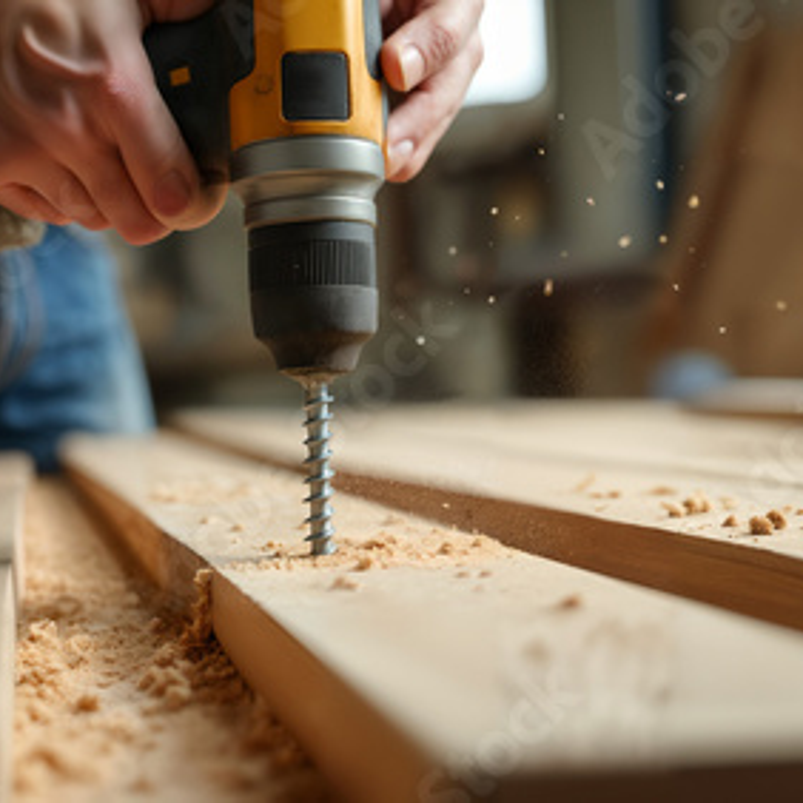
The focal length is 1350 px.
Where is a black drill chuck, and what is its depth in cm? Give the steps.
Position in the image: (314, 294)
Edges: (308, 223), (317, 377)
Size in the image = √((317 − 308)² + (377 − 223)²) = 154 px
Physical size ≈ 5.0 cm
Distance = focal length × physical size ÷ size in the image = 1350 × 5.0 ÷ 154 = 43.8 cm
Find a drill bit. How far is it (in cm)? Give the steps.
Position in the image: (320, 465)
Edges: (314, 380), (323, 553)
Size in the image = √((323 − 314)² + (553 − 380)²) = 173 px
Physical size ≈ 5.8 cm
Distance = focal length × physical size ÷ size in the image = 1350 × 5.8 ÷ 173 = 45.3 cm
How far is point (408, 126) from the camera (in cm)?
51.3
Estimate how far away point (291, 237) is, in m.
0.437
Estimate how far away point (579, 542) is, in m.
0.477
